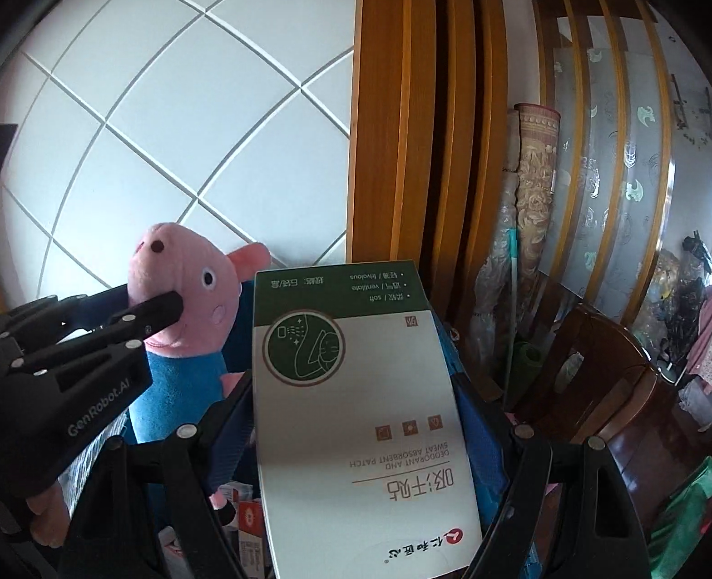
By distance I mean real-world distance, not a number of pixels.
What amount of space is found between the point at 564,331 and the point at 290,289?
0.975 meters

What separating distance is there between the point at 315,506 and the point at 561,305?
143.5cm

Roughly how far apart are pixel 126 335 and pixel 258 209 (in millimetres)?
713

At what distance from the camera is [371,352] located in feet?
0.328

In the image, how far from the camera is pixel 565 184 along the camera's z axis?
0.884 meters

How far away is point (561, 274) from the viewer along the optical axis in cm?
102.3

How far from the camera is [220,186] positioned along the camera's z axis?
2.195 feet

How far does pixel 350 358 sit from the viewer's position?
0.098 meters

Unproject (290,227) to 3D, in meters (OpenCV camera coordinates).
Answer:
(-0.192, -0.184, 0.793)

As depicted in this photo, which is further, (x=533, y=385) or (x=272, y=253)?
(x=533, y=385)

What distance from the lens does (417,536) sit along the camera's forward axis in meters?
0.064

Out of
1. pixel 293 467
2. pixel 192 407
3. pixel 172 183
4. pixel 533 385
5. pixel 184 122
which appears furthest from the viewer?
pixel 533 385

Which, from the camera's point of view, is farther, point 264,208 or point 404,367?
point 264,208

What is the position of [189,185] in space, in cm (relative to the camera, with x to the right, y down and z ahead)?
(-45.8, -29.2, 63.5)

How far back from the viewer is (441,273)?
0.868 m

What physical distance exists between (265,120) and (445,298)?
2.608ft

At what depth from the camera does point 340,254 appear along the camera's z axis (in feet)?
2.910
